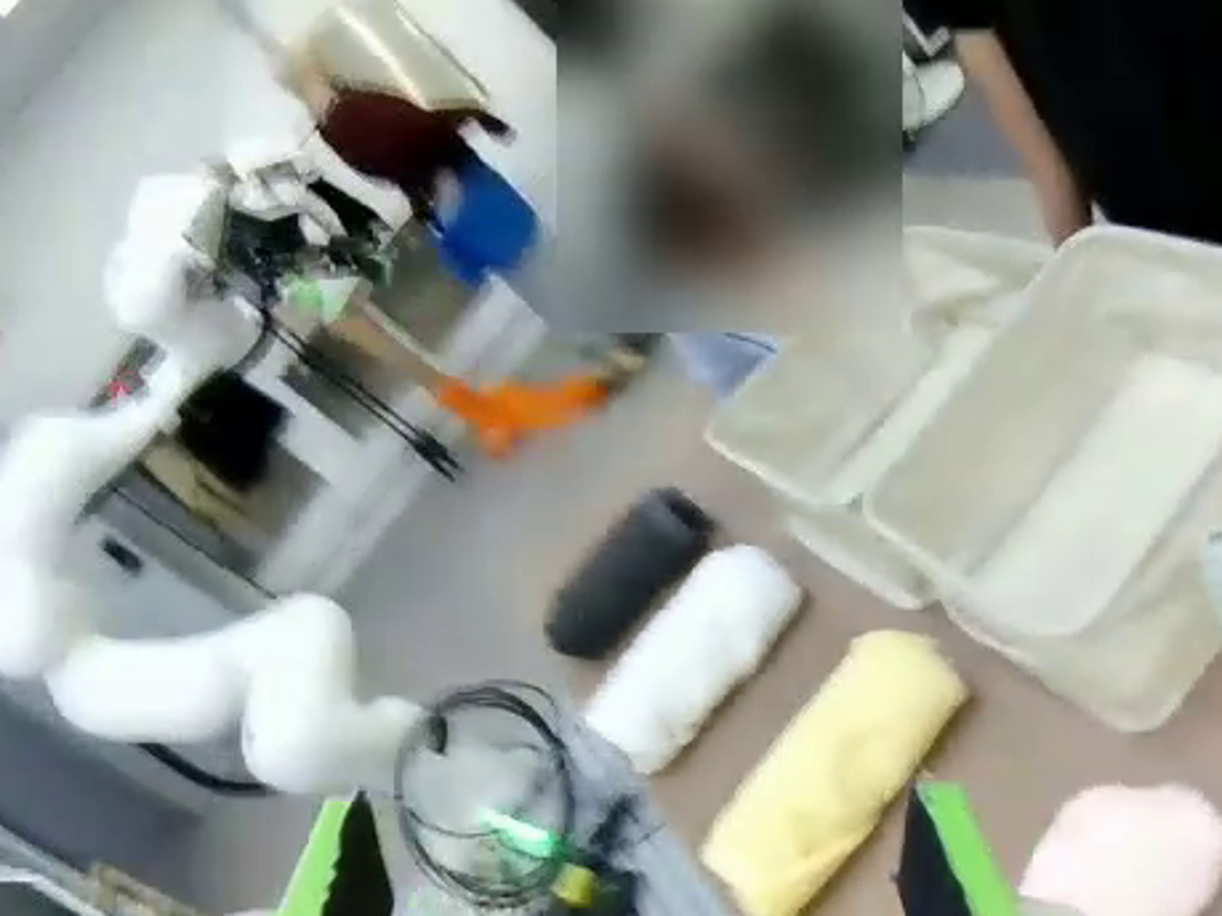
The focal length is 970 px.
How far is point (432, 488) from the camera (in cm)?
447.0
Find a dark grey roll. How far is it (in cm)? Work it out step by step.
Location: (664, 531)
Opposite edges: (555, 648), (693, 504)
Span in pixels = √((693 - 555)² + (648 - 504)²) = 199 px
Physical span ≈ 21.0 cm
Depth = focal length · physical span / span in pixels = 970 · 21.0 / 199 = 102.4 cm
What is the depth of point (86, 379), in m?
3.820
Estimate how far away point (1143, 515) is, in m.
0.622
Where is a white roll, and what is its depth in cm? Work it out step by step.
Location: (736, 603)
Opposite edges: (616, 747), (773, 562)
Span in pixels = √((773 - 616)² + (747 - 562)²) = 243 px
Physical span ≈ 20.5 cm
Depth = focal length · physical span / span in pixels = 970 · 20.5 / 243 = 81.8 cm
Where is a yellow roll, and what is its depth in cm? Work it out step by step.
Location: (847, 754)
Opposite edges: (734, 900), (934, 643)
Span in pixels = √((934 - 734)² + (900 - 643)²) = 326 px
Physical span ≈ 21.9 cm
Depth = focal length · physical span / span in pixels = 970 · 21.9 / 326 = 65.2 cm
